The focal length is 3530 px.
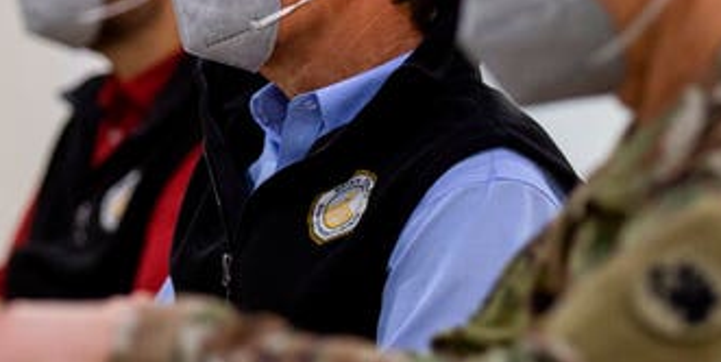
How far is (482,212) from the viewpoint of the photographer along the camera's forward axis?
3.50 meters

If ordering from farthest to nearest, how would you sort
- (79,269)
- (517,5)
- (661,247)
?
(79,269) → (517,5) → (661,247)

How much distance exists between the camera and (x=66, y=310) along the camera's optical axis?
214 centimetres

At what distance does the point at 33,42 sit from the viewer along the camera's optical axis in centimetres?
900

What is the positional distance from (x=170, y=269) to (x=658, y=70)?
71.5 inches

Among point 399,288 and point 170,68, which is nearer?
point 399,288

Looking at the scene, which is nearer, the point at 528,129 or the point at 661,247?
the point at 661,247

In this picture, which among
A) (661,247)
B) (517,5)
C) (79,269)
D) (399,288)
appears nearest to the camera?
(661,247)

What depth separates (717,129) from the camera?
216cm

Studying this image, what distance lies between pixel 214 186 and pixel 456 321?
699 millimetres

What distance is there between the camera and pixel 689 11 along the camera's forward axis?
2.32 m

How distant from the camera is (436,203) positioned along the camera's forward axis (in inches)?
140

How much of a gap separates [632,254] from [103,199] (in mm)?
3733

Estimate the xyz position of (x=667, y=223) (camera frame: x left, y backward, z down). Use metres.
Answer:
(-0.18, -2.01, 0.02)

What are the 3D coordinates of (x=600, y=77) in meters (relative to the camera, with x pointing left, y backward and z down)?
(-0.17, -2.45, -0.07)

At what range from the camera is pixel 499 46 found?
2531 millimetres

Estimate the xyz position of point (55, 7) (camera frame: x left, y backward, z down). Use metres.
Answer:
(0.54, -6.19, -0.30)

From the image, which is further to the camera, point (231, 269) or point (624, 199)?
point (231, 269)

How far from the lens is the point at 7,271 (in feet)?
19.6

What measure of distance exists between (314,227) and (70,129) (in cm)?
253

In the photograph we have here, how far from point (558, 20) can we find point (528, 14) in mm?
40

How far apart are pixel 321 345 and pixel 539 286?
405mm

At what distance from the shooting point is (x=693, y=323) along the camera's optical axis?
6.43ft
